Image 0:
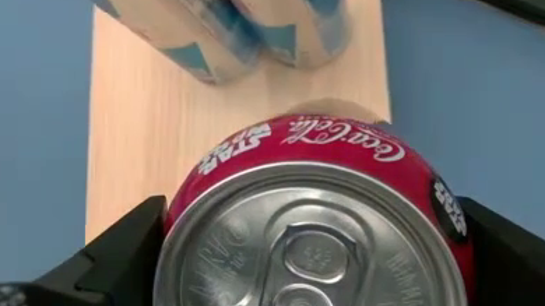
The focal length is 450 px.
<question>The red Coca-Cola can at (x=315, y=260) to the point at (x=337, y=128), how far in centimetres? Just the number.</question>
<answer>2.5</answer>
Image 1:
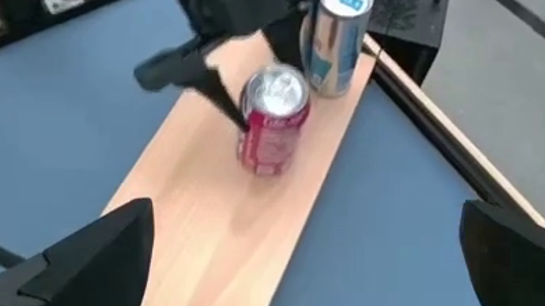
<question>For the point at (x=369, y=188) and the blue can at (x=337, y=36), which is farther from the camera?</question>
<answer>point at (x=369, y=188)</answer>
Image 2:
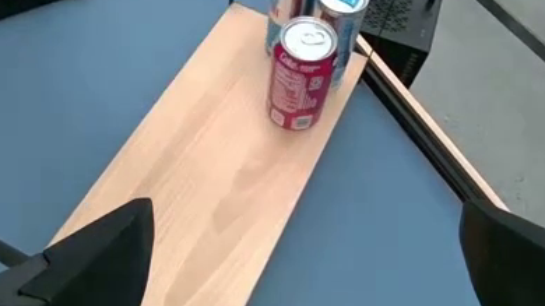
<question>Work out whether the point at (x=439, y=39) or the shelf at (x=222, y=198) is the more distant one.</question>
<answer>point at (x=439, y=39)</answer>
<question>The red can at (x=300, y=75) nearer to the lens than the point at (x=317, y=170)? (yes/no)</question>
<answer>Yes.</answer>
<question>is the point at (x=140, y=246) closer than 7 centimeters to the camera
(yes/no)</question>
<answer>No.</answer>
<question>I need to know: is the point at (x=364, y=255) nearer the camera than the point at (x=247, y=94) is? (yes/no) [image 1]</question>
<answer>No.</answer>
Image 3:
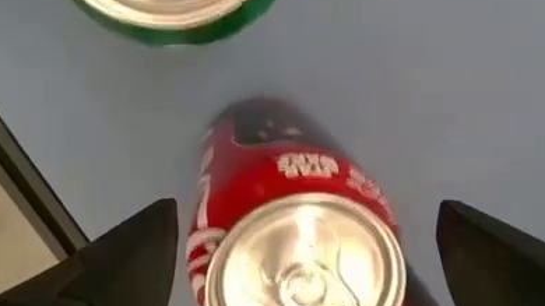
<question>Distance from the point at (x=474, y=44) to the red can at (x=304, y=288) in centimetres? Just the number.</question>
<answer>15.7</answer>
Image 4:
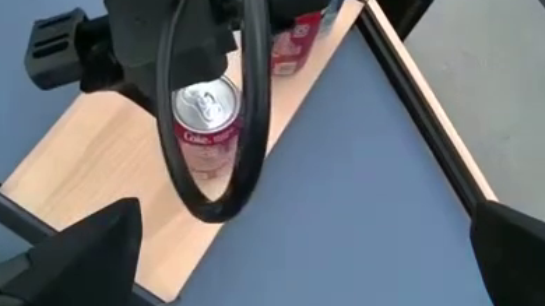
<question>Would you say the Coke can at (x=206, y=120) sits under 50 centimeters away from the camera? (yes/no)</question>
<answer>Yes.</answer>
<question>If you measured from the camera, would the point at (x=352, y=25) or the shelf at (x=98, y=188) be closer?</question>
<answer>shelf at (x=98, y=188)</answer>
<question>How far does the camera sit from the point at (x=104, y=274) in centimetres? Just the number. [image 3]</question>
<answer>6.8</answer>
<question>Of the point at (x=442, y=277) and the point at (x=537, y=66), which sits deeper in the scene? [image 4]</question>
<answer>point at (x=537, y=66)</answer>
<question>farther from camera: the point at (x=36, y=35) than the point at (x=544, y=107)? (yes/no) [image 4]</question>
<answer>No.</answer>
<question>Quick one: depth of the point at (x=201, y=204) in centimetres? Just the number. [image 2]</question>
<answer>46.9</answer>
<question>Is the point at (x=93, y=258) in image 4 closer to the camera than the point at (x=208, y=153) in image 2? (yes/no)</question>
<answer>Yes.</answer>
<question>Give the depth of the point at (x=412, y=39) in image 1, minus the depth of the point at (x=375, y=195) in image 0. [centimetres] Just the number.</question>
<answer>92.1</answer>
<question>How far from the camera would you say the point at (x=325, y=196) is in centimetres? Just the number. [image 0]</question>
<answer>8.0</answer>
